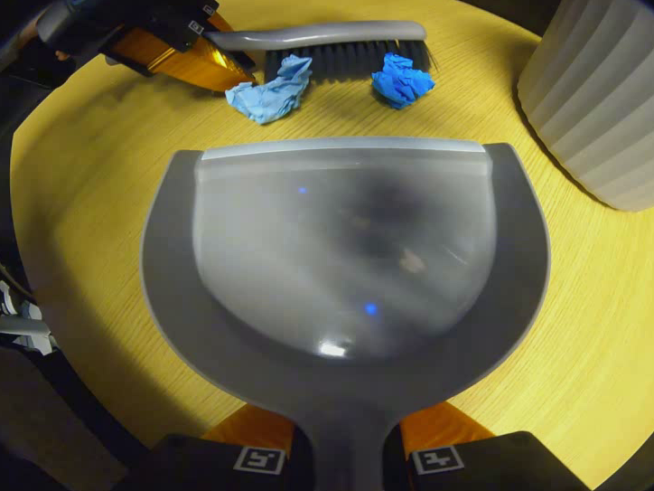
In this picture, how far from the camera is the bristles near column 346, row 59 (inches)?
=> 7.3 in.
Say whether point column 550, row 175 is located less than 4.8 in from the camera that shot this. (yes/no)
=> No.
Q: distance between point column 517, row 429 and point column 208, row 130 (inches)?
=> 13.7 in.
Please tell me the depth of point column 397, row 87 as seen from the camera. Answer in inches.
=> 7.4 in.
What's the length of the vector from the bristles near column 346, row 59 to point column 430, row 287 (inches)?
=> 8.0 in.
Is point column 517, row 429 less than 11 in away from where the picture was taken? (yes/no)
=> Yes.
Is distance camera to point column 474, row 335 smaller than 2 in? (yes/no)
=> No.
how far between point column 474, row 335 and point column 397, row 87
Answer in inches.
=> 7.9 in.
